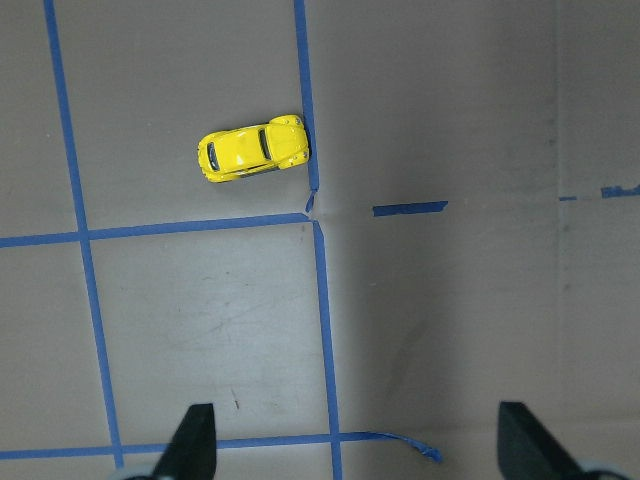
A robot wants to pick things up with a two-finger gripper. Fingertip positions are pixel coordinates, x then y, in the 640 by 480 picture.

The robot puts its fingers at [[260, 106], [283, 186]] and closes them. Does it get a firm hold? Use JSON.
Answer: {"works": true}

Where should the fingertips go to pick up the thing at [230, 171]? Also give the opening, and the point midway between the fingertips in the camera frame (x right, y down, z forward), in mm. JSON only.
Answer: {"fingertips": [[246, 119], [262, 184]], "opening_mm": 64, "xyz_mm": [-68, -85, 450]}

